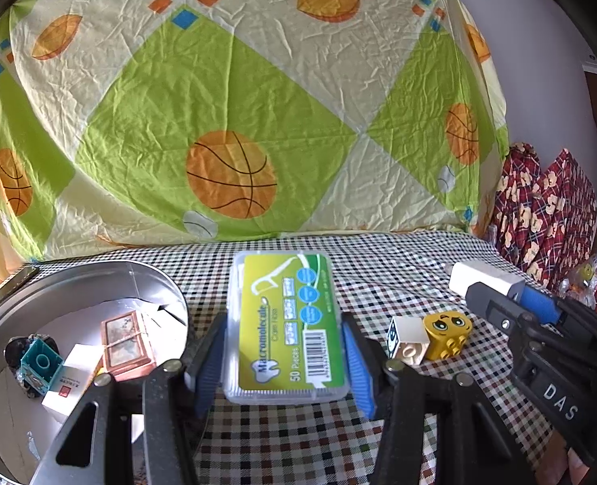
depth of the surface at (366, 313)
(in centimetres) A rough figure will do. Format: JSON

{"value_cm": 28}

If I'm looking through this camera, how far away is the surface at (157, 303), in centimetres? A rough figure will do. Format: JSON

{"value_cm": 24}

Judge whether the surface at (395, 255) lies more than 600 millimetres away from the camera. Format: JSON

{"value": false}

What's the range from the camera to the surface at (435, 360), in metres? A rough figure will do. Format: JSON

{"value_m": 0.20}

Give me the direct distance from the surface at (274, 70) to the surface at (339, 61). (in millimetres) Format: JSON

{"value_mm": 126}

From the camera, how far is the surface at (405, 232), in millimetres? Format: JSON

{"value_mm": 531}

